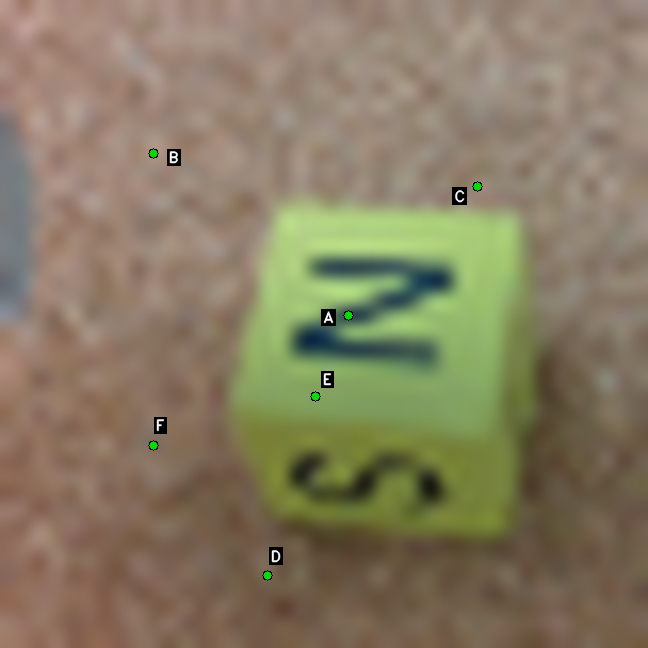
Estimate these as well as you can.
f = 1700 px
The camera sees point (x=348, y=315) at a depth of 0.23 m.
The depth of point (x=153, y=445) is 0.26 m.
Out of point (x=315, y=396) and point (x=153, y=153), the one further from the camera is point (x=153, y=153).
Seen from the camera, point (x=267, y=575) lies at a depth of 0.25 m.
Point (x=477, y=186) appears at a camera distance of 0.28 m.
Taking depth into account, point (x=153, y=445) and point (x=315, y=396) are 0.05 m apart.
